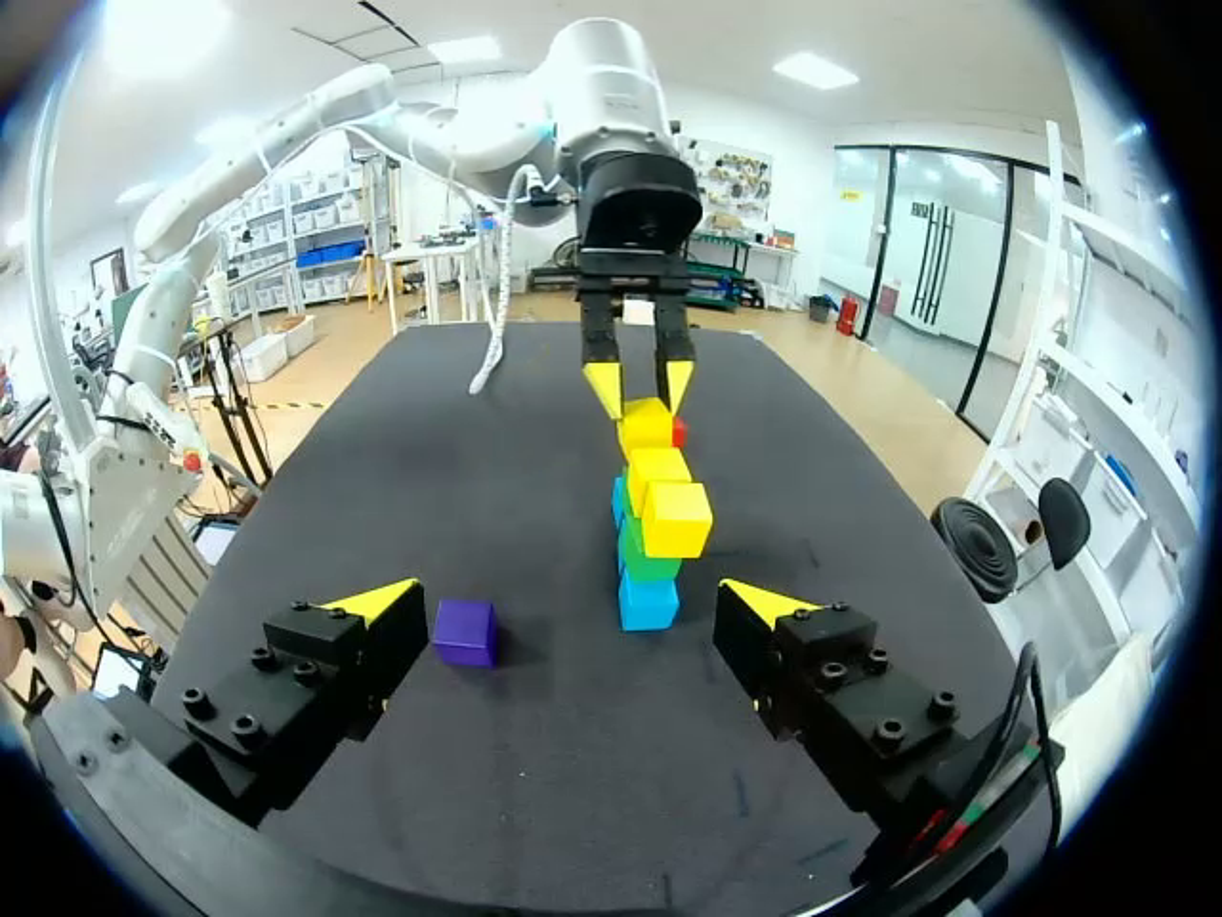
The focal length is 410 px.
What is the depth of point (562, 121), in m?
0.24
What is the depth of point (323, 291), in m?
3.70
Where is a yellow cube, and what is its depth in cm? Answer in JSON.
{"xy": [676, 520], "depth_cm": 19.2}
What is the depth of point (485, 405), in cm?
44.9
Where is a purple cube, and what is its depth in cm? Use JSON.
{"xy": [464, 635], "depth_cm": 19.1}
